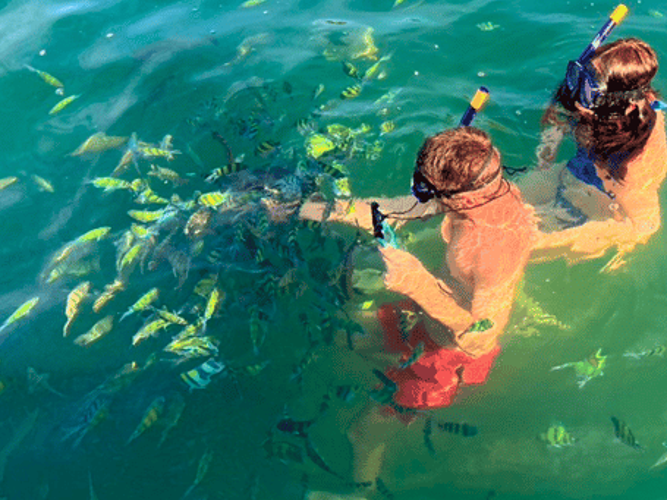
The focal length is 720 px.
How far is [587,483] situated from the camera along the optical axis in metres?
4.25

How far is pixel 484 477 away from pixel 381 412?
721mm

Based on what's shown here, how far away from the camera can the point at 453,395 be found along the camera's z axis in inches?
175

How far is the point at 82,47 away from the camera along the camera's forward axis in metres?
7.24

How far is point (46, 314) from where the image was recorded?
5149mm

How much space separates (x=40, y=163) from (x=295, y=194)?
7.96 ft

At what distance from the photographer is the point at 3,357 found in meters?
4.97

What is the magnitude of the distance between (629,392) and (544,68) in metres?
3.35

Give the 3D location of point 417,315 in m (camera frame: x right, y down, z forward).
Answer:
(0.54, 0.42, 4.61)

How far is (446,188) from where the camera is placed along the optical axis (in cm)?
370

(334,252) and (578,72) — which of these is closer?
(578,72)

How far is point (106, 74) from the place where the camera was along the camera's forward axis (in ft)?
22.8

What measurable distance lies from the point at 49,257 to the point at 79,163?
102 centimetres

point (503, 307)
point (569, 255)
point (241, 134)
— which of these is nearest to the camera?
point (503, 307)

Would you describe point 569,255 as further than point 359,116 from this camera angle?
No

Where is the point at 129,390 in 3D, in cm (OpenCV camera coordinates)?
(-131, 90, 469)

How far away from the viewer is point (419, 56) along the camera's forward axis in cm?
678

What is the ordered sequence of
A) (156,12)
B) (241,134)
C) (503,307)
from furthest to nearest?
1. (156,12)
2. (241,134)
3. (503,307)

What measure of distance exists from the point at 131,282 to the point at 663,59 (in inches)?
204

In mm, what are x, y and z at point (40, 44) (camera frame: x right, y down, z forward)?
(-2918, -2050, 7250)

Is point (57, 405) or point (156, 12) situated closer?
point (57, 405)

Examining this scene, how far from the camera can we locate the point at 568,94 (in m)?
4.50

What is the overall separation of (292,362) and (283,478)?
794 mm
